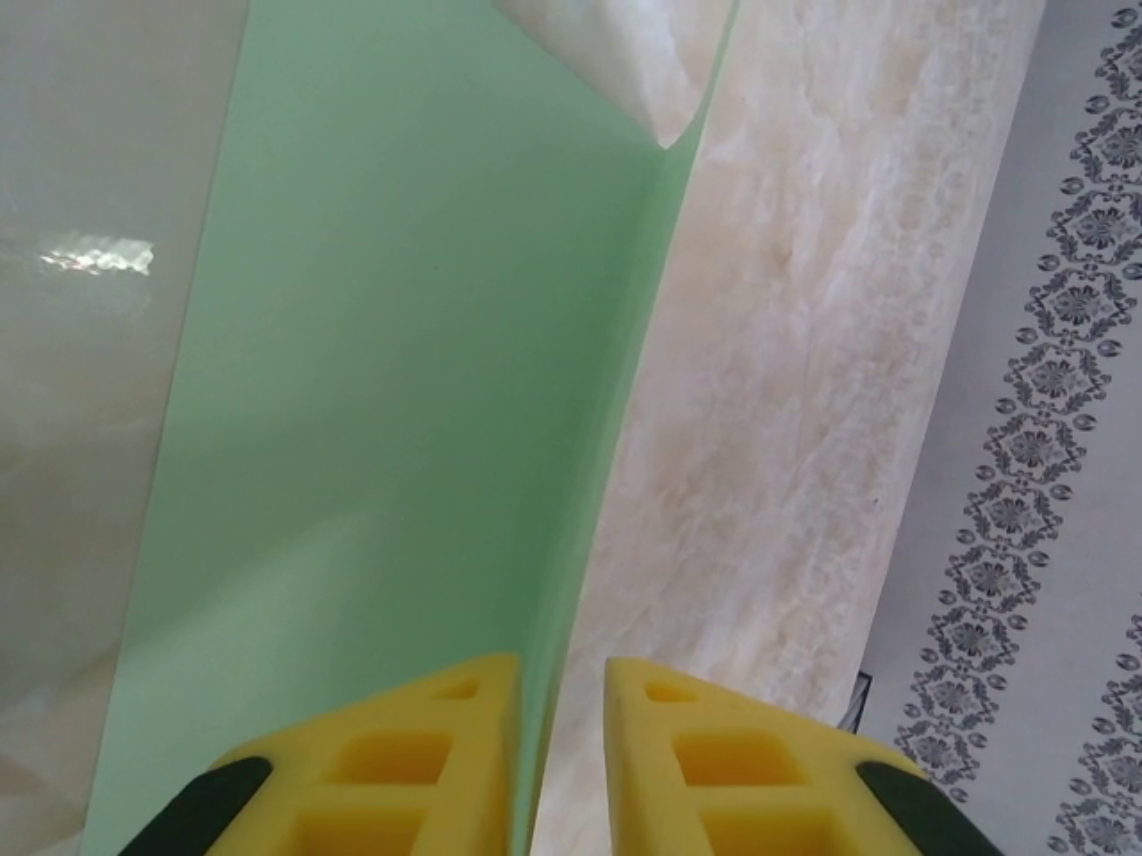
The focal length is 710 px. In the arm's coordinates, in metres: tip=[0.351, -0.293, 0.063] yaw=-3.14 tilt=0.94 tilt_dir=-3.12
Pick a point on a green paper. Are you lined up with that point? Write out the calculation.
Green paper: pixel (441, 223)
Spot straight below the gripper: (349, 570)
Gap right in the picture ~ 0.026 m
Gap up in the picture ~ 0.053 m
Picture right, in the arm's axes = (cos(yaw), sin(yaw)) = (cos(-3.14), sin(-3.14)) = (-1.000, -0.002)
Picture up, in the arm's axes = (-sin(yaw), cos(yaw)) = (0.002, -1.000)
Move = gap right * picture right + gap up * picture up = 0.026 * (-1.000, -0.002) + 0.053 * (0.002, -1.000) = (-0.026, -0.053) m
Goal = tip + move = (0.351, -0.293) + (-0.026, -0.053) = (0.325, -0.346) m
Distance to move = sqrt((-0.026)**2 + (-0.053)**2) = 0.059 m
Lined up (within 0.02 m)? 0.059 >= 0.02, so no
